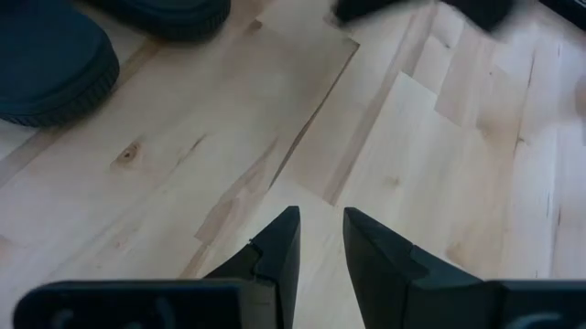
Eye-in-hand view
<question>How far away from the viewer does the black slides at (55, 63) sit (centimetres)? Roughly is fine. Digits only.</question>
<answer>17</answer>
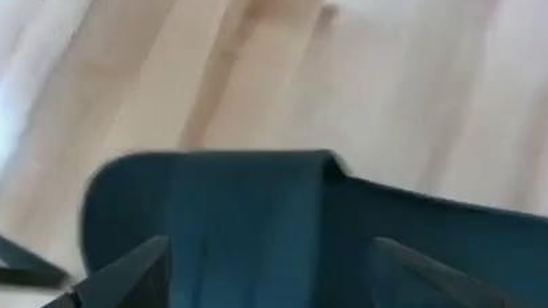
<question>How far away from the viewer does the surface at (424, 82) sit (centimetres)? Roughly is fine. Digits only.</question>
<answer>27</answer>
